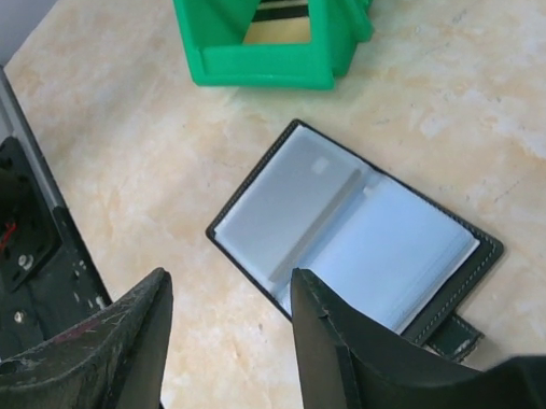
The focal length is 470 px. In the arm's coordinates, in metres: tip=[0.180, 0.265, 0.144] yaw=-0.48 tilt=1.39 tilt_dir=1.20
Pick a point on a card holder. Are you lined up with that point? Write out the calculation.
Card holder: pixel (437, 330)
Spot straight below the gripper: (361, 350)
Error right in the image ≈ 0.041 m
Error up in the image ≈ 0.004 m
Image right, in the arm's axes = (cos(yaw), sin(yaw)) = (cos(-0.48), sin(-0.48)) = (0.887, -0.462)
Image up, in the arm's axes = (-sin(yaw), cos(yaw)) = (0.462, 0.887)
Move = error right * image right + error up * image up = 0.041 * (0.887, -0.462) + 0.004 * (0.462, 0.887) = (0.038, -0.015) m
Target = tip + move = (0.180, 0.265) + (0.038, -0.015) = (0.218, 0.250) m
Distance to move = sqrt(0.038^2 + (-0.015)^2) = 0.041 m
Lined up (within 0.02 m)? 0.041 >= 0.02, so no
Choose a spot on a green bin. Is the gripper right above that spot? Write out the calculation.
Green bin: pixel (227, 64)
Spot straight below the gripper: (361, 350)
Error right in the image ≈ -0.059 m
Error up in the image ≈ 0.197 m
Image right, in the arm's axes = (cos(yaw), sin(yaw)) = (cos(-0.48), sin(-0.48)) = (0.887, -0.462)
Image up, in the arm's axes = (-sin(yaw), cos(yaw)) = (0.462, 0.887)
Move = error right * image right + error up * image up = -0.059 * (0.887, -0.462) + 0.197 * (0.462, 0.887) = (0.039, 0.202) m
Target = tip + move = (0.180, 0.265) + (0.039, 0.202) = (0.219, 0.467) m
Distance to move = sqrt(0.039^2 + 0.202^2) = 0.206 m
Lined up (within 0.02 m)? 0.206 >= 0.02, so no
